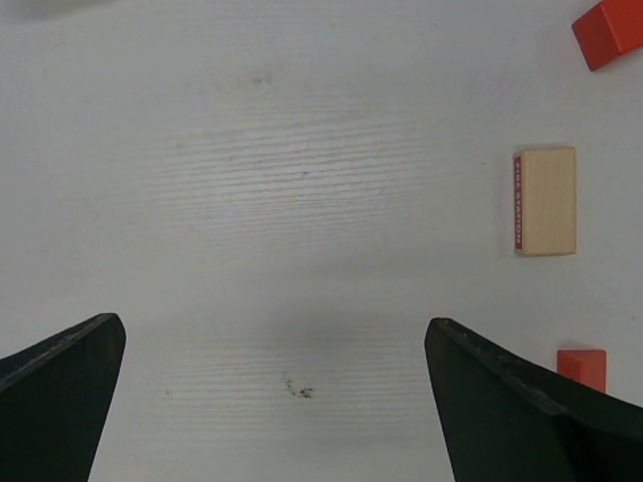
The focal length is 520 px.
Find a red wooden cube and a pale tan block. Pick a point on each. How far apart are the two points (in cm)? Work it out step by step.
Red wooden cube: at (631, 19), depth ≈ 25.8 cm
Pale tan block: at (545, 172), depth ≈ 28.3 cm
Gap across the image ≈ 8.0 cm
Depth gap = 28.3 - 25.8 = 2.5 cm
Distance = sqrt(gap across the image^2 + depth gap^2) = sqrt(8.0^2 + 2.5^2) = 8.4 cm
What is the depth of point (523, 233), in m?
0.287
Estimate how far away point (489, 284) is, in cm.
30.1
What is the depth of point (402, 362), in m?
0.307
